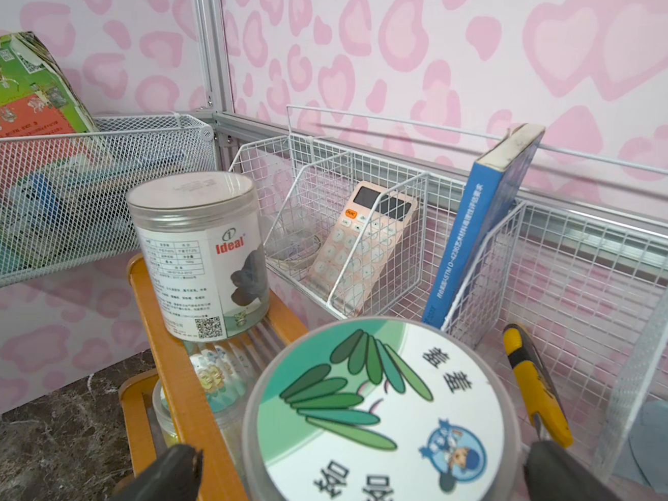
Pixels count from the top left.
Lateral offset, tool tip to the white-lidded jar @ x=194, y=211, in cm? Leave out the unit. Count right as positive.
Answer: -11
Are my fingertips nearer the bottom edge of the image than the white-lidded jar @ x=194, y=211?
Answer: yes
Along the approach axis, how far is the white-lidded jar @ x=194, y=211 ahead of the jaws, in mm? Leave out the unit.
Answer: 145
